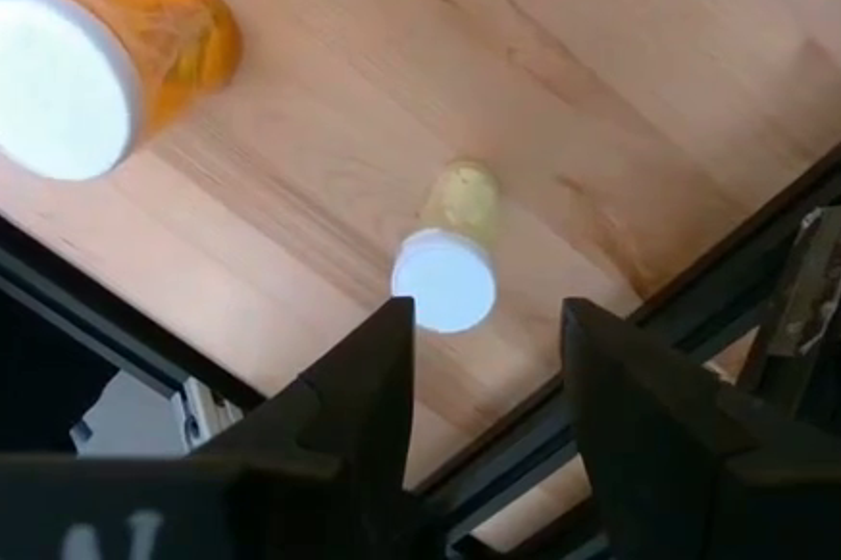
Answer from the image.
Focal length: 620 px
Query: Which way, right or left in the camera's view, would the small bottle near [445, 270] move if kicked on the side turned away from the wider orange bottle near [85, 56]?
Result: Left.
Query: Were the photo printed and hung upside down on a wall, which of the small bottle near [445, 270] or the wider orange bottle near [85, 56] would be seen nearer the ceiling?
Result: The small bottle.
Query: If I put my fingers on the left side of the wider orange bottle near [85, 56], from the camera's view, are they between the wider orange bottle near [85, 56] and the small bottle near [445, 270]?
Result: No.
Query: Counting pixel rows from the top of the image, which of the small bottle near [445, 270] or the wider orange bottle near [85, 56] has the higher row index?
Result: The small bottle.
